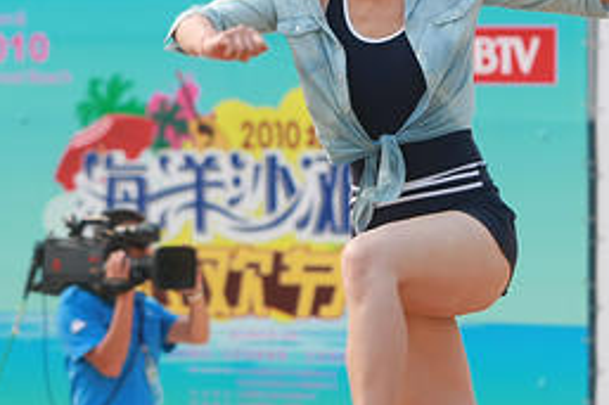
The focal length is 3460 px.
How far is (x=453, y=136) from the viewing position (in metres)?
6.97

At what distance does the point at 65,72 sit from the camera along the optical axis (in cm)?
1519

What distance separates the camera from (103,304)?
12.0m

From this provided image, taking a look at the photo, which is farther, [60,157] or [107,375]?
[60,157]

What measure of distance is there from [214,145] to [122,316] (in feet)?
10.5

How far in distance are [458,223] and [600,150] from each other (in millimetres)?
7473

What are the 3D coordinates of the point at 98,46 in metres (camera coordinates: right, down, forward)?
(-0.90, -0.68, 15.13)

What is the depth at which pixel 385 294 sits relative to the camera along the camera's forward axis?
21.7ft

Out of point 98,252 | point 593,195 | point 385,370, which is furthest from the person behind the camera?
point 593,195

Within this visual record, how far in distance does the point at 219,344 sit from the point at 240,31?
8430mm

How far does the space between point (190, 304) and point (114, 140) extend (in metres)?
2.85

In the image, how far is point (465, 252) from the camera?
679 cm

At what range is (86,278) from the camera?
1178cm

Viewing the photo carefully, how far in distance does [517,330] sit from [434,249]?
25.2ft

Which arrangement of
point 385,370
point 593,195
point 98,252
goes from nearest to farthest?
point 385,370, point 98,252, point 593,195

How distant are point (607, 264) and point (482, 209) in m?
7.33

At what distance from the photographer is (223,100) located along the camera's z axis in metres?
14.9

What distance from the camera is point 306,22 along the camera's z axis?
22.8ft

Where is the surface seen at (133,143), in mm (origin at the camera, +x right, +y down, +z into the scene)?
(-733, -255, 14874)

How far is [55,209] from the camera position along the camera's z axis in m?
15.2

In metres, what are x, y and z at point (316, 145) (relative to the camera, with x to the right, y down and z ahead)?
(0.05, -0.24, 14.72)

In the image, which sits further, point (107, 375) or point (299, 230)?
point (299, 230)

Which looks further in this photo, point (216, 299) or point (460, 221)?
point (216, 299)
